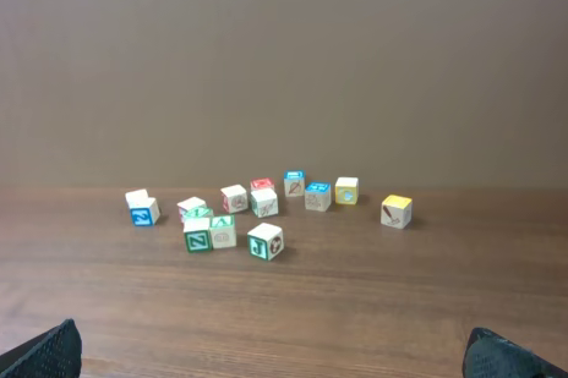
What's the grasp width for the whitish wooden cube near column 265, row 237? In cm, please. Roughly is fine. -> 4 centimeters.
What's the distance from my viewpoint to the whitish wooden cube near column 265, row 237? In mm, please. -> 455 millimeters.
